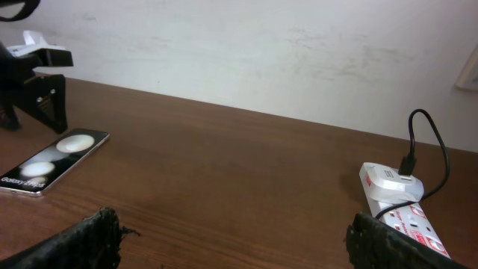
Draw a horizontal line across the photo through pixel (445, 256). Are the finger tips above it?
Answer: Yes
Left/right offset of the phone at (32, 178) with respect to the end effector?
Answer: Left: 11.3 inches
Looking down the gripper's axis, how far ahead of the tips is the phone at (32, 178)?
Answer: 8.1 inches
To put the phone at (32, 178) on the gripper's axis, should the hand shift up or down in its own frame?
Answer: Down
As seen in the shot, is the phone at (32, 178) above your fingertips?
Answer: Yes
